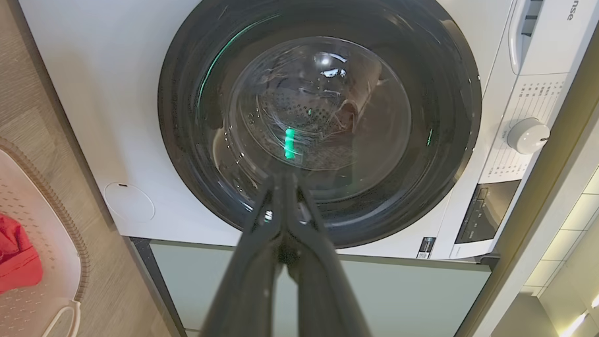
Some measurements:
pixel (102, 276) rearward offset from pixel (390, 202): 18.0 cm
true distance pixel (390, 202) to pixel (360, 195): 5.2 cm
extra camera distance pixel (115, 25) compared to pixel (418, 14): 8.5 cm
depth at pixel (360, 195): 57.3 cm
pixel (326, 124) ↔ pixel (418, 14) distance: 21.3 cm
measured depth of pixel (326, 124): 51.9 cm
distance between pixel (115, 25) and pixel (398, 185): 50.0 cm
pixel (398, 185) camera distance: 54.1 cm
